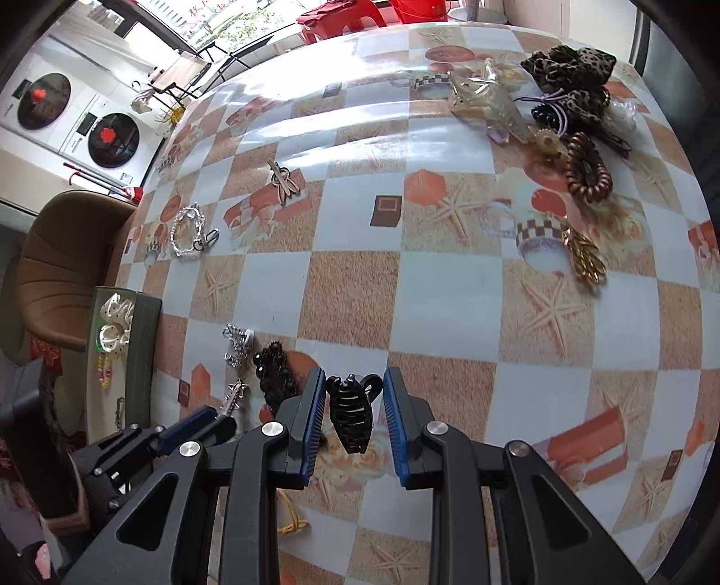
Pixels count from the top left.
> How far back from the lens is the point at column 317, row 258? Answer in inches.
Around 7.7 inches.
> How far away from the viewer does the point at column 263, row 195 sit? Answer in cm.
I'd say 23.2 centimeters.
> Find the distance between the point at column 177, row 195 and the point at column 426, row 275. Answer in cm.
The distance is about 34.3 centimeters.
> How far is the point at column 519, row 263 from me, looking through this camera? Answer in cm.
14.6 centimeters.
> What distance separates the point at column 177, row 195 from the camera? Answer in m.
Somewhere near 0.301 meters.
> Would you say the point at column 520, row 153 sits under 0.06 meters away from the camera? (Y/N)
N
